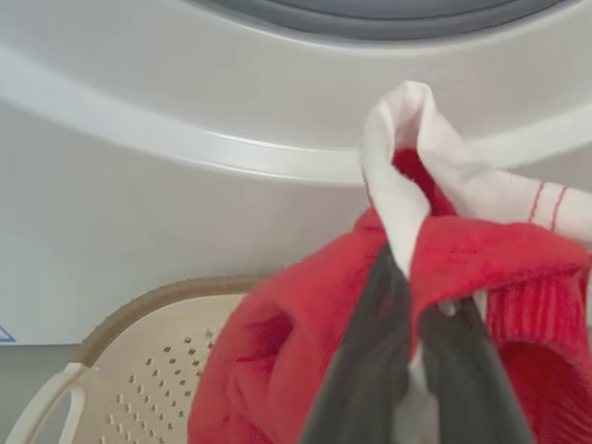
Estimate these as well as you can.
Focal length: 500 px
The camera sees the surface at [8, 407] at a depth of 0.41 m.
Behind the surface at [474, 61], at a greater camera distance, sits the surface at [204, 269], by 0.12 m.
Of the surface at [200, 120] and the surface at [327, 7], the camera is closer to the surface at [327, 7].
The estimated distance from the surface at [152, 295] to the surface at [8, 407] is 0.18 m.
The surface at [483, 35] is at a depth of 0.20 m.
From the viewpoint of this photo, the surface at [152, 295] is 0.31 m away.
